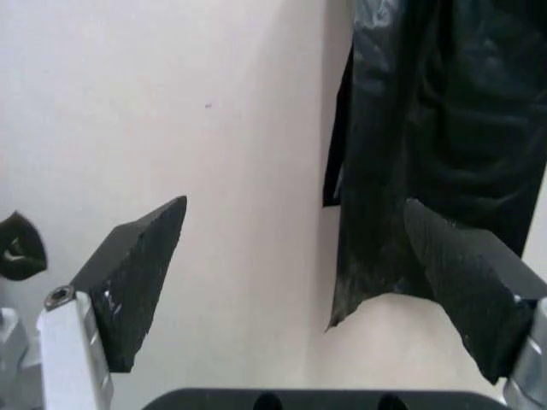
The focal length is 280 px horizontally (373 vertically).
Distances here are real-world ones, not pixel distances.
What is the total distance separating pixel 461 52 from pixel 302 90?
19.6cm

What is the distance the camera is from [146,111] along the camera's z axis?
348 millimetres

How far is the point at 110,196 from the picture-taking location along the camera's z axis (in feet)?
1.165

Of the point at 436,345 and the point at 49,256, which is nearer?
the point at 49,256

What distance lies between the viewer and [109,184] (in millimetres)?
353

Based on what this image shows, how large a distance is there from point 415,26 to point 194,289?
1.236 feet

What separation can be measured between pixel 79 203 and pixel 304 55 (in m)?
0.322

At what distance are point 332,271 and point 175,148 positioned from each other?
9.99 inches

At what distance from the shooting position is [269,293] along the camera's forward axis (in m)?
0.400

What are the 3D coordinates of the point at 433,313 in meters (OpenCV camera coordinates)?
(0.259, 0.127, 0.440)

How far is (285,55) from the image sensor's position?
0.360m

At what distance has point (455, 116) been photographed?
35.2cm

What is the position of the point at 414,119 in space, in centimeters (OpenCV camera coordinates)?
(18.9, -8.8, 36.5)

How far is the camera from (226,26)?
346 mm

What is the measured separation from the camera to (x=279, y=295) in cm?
40.2

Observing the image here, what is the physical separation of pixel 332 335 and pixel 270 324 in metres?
0.098

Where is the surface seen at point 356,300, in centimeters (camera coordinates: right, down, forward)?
(10.6, 8.6, 34.3)

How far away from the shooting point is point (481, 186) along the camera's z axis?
36.1cm

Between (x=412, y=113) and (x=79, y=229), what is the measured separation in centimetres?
44.7

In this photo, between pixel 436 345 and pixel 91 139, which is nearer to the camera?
pixel 91 139
